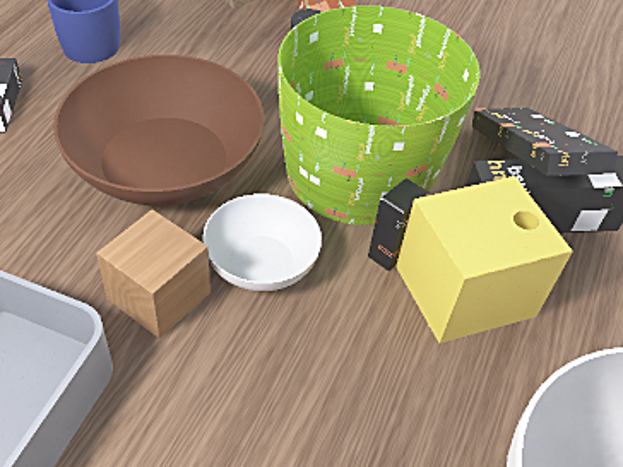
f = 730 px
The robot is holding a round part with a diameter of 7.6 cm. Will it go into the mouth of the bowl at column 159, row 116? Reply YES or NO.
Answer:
YES.
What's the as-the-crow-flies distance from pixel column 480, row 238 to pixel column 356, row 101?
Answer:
20.7 cm.
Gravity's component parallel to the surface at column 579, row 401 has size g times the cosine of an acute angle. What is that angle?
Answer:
20 deg.
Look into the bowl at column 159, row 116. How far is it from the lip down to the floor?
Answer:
4.2 cm.
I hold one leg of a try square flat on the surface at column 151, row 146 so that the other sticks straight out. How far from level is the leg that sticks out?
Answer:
90 deg.
